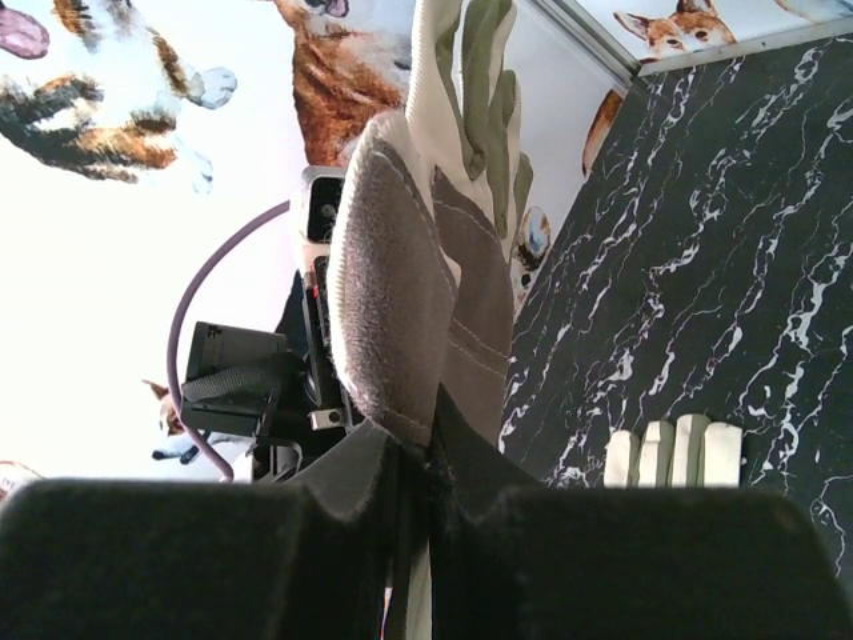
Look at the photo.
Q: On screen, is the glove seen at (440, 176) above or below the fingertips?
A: Above
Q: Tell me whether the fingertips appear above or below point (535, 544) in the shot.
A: Above
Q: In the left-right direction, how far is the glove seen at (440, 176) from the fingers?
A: Right 0.006 meters
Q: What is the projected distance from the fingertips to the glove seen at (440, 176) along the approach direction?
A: ~0.043 meters
